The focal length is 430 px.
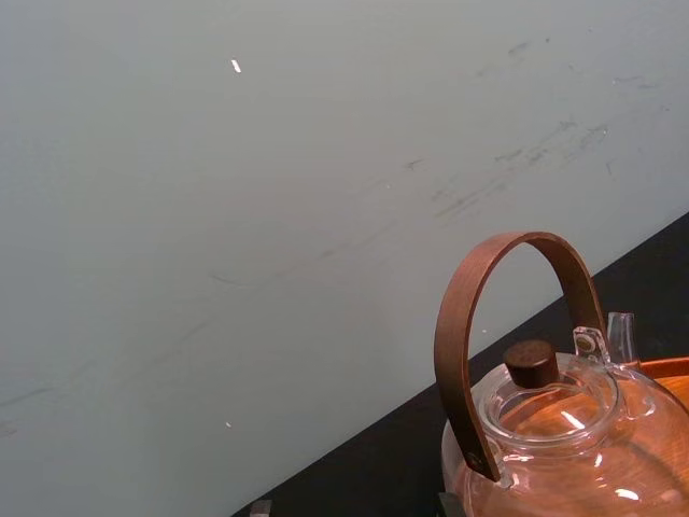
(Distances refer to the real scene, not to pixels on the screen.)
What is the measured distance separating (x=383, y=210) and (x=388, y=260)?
0.048m

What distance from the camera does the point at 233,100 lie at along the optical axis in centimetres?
35.5

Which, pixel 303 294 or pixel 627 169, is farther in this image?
pixel 627 169

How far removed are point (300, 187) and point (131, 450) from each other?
267mm

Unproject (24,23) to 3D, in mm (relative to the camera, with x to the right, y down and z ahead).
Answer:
(-238, -173, 311)

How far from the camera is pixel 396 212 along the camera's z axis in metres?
0.412

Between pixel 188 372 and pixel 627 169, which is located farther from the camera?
pixel 627 169

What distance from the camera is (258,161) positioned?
1.206ft

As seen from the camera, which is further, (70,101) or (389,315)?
(389,315)

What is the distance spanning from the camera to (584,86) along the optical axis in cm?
46.6

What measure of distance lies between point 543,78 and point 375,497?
0.434 m

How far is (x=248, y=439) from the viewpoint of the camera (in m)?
0.390

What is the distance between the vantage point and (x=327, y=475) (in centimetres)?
37.8

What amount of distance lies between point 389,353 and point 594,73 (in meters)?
0.381

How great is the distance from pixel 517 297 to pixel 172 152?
1.216 feet

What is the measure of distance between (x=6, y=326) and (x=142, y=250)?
4.52 inches

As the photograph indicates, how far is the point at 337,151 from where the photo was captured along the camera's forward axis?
0.387 meters

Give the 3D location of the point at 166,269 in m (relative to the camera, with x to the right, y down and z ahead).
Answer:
(-0.152, 0.009, 0.355)

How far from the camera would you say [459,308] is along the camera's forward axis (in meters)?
0.185

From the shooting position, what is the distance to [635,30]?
0.475 meters

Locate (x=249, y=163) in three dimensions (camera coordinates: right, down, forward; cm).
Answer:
(-8.5, -8.2, 36.6)
